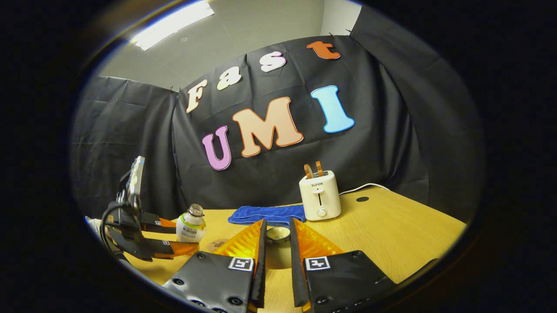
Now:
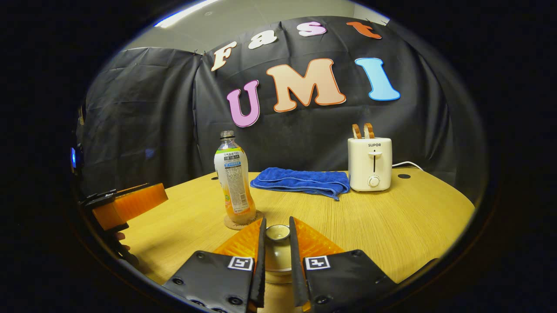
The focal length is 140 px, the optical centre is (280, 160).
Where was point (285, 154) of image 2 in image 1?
[257, 192]
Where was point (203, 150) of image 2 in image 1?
[186, 191]
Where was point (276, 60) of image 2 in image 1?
[240, 103]
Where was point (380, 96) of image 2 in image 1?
[335, 128]
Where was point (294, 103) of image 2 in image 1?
[258, 148]
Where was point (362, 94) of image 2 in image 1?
[318, 129]
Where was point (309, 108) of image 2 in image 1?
[271, 151]
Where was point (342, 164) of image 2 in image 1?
hidden
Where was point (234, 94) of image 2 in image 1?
[208, 139]
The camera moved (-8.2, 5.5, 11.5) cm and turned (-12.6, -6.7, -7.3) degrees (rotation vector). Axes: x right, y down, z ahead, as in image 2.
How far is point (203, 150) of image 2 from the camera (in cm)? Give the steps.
Same point in image 1: (186, 191)
Lens distortion: too large to triangulate
Depth by eye ≈ 94.4 cm
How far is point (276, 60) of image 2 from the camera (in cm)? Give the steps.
Same point in image 1: (240, 103)
Lens distortion: too large to triangulate
Depth by eye ≈ 66.4 cm
